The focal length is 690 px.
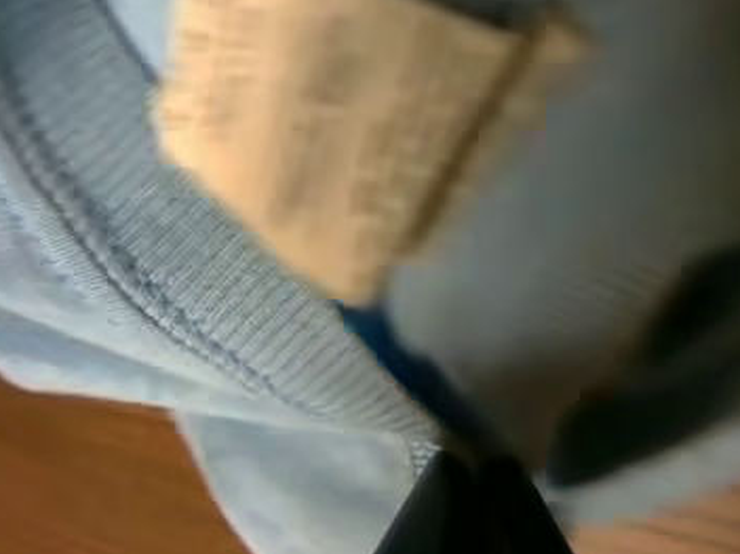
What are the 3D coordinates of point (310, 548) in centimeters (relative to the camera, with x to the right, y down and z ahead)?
(-1.6, 7.8, 20.5)

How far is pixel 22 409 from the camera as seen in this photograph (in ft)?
0.797

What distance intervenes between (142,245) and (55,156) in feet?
0.058

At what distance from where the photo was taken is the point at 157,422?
21.3cm

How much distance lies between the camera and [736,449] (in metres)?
0.127

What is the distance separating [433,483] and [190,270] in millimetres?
44

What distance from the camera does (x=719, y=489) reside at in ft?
0.445

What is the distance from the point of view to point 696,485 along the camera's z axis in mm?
137

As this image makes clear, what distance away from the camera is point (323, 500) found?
19.1cm

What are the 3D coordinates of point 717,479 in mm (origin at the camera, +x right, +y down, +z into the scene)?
(72, 42, 134)

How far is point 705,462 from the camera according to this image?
0.433 ft

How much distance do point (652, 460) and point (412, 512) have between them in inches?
3.12

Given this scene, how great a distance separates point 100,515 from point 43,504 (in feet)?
0.095

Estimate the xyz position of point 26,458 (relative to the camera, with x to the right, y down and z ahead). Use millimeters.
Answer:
(-117, 62, 259)

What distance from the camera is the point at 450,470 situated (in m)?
0.085

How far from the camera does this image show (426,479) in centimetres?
8.4
